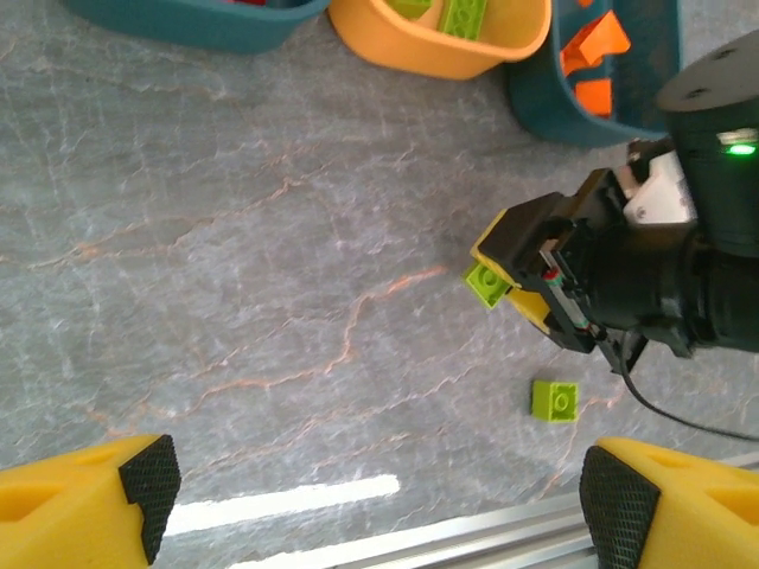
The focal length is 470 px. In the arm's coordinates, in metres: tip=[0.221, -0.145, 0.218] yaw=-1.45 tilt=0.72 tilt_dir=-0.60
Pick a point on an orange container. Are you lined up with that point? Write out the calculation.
Orange container: at (388, 40)
Where the gripper would land, going straight down: (206, 368)
Gap right in the image ~ 0.101 m
Gap up in the image ~ 0.205 m
Image right, in the arm's axes = (cos(yaw), sin(yaw)) = (cos(-1.45), sin(-1.45)) = (0.121, -0.993)
Image up, in the arm's axes = (-sin(yaw), cos(yaw)) = (0.993, 0.121)
Move = gap right * image right + gap up * image up = 0.101 * (0.121, -0.993) + 0.205 * (0.993, 0.121) = (0.216, -0.075) m
Goal = tip + move = (0.221, -0.145) + (0.216, -0.075) = (0.437, -0.220) m
Distance to move = sqrt(0.216**2 + (-0.075)**2) = 0.229 m
Lined up (within 0.02 m)? 0.229 >= 0.02, so no
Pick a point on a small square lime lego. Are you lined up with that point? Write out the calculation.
Small square lime lego: at (554, 400)
Where the gripper would land, going straight down: (206, 368)
Gap right in the image ~ 0.269 m
Gap up in the image ~ -0.043 m
Image right, in the arm's axes = (cos(yaw), sin(yaw)) = (cos(-1.45), sin(-1.45)) = (0.121, -0.993)
Image up, in the arm's axes = (-sin(yaw), cos(yaw)) = (0.993, 0.121)
Move = gap right * image right + gap up * image up = 0.269 * (0.121, -0.993) + (-0.043) * (0.993, 0.121) = (-0.010, -0.272) m
Goal = tip + move = (0.221, -0.145) + (-0.010, -0.272) = (0.211, -0.417) m
Distance to move = sqrt((-0.010)**2 + (-0.272)**2) = 0.272 m
Lined up (within 0.02 m)? 0.272 >= 0.02, so no
